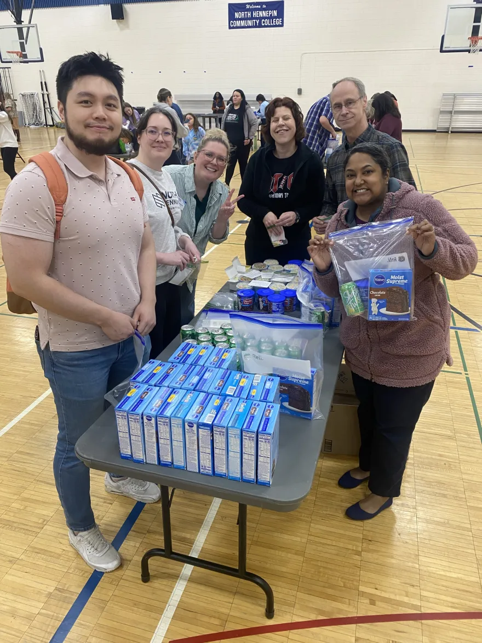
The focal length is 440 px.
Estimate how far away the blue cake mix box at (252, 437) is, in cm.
135.5
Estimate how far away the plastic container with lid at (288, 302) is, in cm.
236.3
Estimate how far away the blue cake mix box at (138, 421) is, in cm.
145.5
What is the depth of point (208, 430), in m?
1.403
